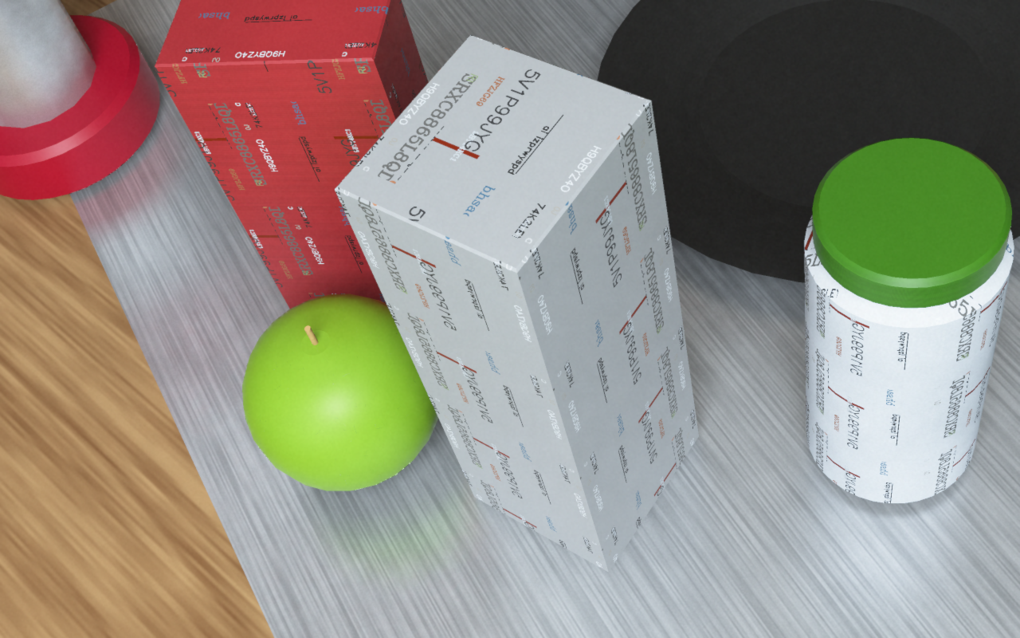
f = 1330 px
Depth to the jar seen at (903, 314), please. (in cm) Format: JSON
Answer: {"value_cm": 41.9}
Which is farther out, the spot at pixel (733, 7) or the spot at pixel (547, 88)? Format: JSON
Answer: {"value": "spot at pixel (733, 7)"}
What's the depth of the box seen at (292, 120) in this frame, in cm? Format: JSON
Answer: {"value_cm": 50.1}
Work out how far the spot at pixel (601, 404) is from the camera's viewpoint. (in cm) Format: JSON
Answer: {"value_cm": 45.4}
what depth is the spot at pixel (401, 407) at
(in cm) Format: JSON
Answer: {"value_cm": 52.7}
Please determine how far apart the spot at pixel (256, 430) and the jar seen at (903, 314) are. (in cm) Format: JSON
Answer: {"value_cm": 25.9}
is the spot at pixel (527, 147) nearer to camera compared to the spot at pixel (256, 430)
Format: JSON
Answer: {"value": true}
